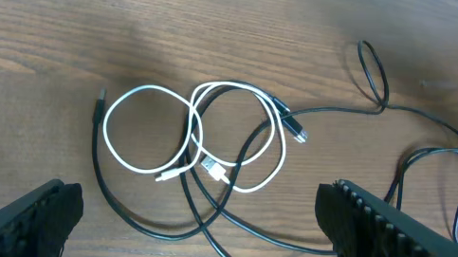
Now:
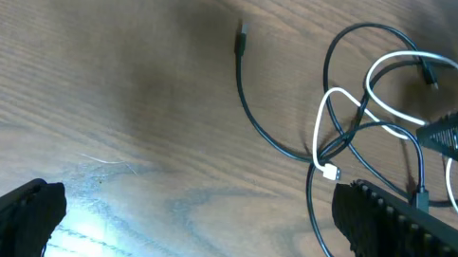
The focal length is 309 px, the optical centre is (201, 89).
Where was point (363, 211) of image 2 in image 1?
on the gripper
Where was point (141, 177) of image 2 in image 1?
out of view
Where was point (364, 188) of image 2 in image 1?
on the gripper
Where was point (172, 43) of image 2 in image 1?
[50, 128]
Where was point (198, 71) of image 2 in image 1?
[86, 151]
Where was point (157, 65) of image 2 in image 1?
[37, 157]
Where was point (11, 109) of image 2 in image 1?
out of view
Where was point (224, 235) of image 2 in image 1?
out of view
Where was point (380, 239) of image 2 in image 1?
on the gripper
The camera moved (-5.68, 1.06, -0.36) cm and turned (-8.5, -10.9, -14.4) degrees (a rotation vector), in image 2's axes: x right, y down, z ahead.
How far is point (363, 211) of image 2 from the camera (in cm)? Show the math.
In image 1: it moves with the camera, so can't triangulate
Depth ≈ 8.1 cm
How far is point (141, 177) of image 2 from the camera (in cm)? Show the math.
In image 1: out of view, so can't triangulate
Depth ≈ 29.1 cm
